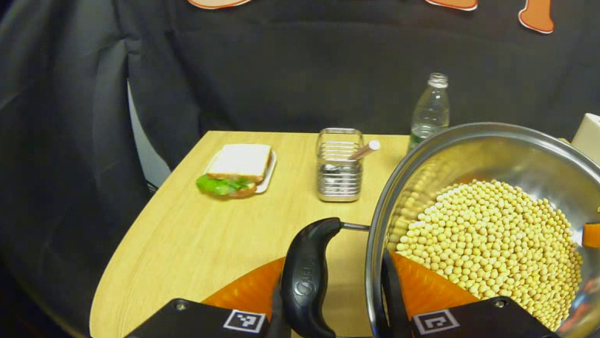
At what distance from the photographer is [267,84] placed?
655mm

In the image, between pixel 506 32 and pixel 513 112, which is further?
pixel 513 112

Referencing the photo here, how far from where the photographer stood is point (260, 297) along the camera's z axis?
97 millimetres

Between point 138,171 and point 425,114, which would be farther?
point 138,171

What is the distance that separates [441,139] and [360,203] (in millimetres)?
255

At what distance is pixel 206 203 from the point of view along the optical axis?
0.434m

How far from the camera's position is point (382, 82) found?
582 millimetres

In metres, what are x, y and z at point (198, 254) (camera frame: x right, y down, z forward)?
(-0.160, 0.151, 0.341)

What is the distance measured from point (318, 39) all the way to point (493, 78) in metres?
0.499

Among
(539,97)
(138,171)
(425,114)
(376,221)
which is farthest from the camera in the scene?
(138,171)

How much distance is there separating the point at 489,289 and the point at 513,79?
0.678m

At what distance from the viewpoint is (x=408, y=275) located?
10.3 cm

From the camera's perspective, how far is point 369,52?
53.1 cm

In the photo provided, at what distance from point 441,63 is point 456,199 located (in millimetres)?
494

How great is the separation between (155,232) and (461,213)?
1.472 feet

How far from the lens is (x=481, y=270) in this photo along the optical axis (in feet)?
0.472

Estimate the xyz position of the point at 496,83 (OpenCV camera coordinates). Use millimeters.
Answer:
(536, -254, 484)

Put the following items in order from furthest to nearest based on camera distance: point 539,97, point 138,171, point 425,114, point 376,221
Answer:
point 138,171
point 539,97
point 425,114
point 376,221

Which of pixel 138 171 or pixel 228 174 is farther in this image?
pixel 138 171

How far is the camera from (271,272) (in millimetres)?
124

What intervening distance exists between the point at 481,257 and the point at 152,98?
0.887 m

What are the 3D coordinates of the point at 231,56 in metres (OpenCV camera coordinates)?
(-0.203, -0.347, 0.607)

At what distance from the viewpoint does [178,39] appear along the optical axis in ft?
1.906
